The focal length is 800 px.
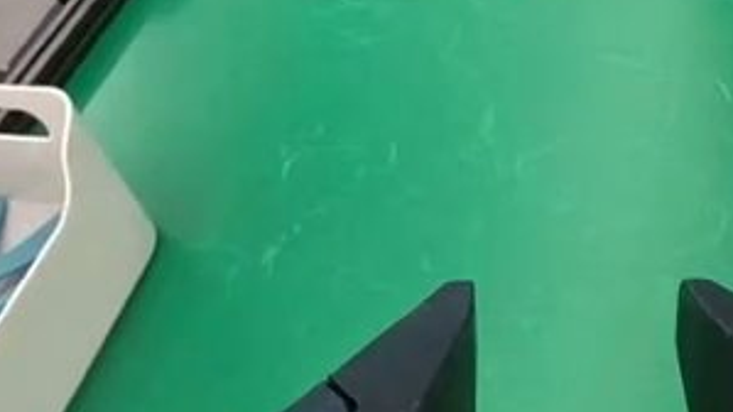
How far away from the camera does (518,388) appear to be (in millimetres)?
284

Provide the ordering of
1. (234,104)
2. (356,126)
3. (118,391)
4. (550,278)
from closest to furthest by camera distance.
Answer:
(550,278) → (118,391) → (356,126) → (234,104)

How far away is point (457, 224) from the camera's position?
336mm

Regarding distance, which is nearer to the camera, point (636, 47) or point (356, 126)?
point (636, 47)

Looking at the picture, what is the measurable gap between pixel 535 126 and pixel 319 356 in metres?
0.137

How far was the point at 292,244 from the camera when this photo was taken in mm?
362

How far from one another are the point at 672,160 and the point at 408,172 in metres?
0.118

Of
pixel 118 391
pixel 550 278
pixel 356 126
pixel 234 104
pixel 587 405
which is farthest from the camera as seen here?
pixel 234 104

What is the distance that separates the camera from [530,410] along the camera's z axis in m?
0.277

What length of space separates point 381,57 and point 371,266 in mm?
127

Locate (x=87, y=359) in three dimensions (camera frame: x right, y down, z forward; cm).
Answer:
(-11.3, 6.3, 35.4)

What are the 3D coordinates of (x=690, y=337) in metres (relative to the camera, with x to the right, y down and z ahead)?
(0.041, 0.017, 0.096)

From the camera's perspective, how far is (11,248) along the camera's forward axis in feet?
1.325

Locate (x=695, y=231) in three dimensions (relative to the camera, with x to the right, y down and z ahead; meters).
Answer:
(0.128, 0.010, 0.294)

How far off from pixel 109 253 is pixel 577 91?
21.6 cm

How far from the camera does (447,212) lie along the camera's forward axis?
1.122ft

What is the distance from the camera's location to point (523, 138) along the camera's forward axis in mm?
351

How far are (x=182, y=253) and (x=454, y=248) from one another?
0.423 feet

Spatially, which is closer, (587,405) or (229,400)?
(587,405)

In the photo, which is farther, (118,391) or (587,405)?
(118,391)

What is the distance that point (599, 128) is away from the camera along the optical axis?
339 mm

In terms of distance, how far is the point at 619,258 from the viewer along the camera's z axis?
0.299 meters

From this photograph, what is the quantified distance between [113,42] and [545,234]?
309 millimetres
